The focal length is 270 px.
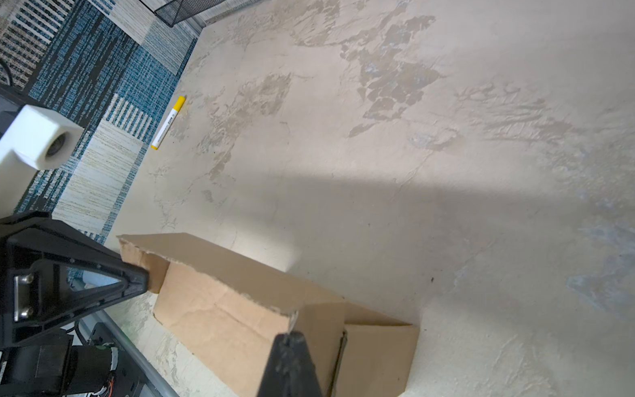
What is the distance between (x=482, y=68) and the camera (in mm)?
311

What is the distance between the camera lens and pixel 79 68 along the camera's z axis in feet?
1.903

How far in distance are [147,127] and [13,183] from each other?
0.651 metres

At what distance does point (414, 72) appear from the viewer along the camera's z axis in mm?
349

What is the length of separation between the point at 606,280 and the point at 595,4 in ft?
0.779

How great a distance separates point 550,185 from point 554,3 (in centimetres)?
18.5

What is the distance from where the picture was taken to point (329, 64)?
1.407 feet

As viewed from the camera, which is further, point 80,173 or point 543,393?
point 80,173

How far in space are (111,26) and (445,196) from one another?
0.823 m

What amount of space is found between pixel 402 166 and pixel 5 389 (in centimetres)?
53.7

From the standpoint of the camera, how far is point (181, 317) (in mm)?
177

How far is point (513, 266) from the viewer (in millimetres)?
239

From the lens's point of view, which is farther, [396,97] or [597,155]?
[396,97]

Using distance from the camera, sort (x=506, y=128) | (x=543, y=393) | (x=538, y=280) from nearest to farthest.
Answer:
(x=543, y=393) < (x=538, y=280) < (x=506, y=128)

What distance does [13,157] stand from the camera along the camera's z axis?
0.478 ft

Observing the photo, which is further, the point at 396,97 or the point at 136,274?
the point at 396,97

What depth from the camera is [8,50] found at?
1.583 ft

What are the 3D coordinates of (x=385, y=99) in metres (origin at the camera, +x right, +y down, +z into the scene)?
(0.083, -0.117, 0.355)

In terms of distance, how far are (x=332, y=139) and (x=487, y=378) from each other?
0.900 ft

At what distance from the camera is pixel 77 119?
0.587m

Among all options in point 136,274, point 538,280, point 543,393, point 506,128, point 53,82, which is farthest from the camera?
point 53,82

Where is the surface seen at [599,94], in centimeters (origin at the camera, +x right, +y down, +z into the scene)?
(23.2, -8.1, 25.5)

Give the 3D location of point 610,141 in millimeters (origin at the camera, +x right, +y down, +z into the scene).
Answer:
(226, -41, 240)
